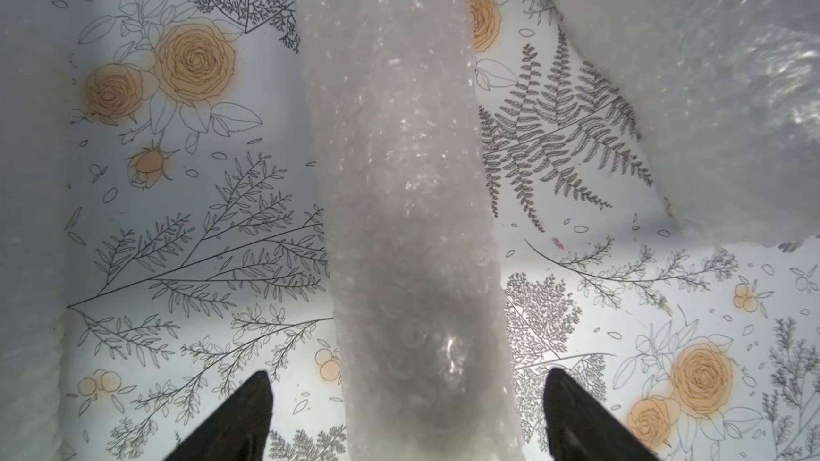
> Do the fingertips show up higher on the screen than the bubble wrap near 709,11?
No.
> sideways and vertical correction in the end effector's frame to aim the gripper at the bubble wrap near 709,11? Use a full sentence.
To line the gripper up with the bubble wrap near 709,11 in its own frame, it should move 116 millimeters right and 95 millimeters up.
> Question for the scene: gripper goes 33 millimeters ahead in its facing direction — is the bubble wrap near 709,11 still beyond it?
Yes.
